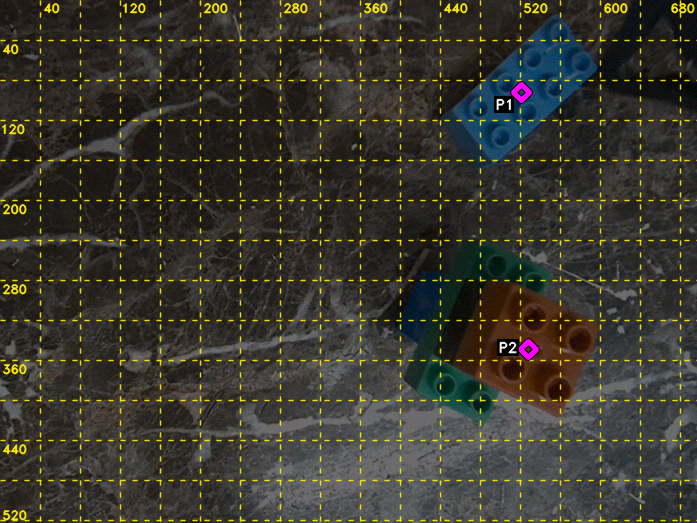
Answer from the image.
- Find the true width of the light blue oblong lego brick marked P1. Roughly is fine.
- about 0.03 meters
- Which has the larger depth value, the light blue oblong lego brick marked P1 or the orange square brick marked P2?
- the light blue oblong lego brick
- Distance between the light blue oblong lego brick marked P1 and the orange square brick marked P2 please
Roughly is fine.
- about 0.13 meters
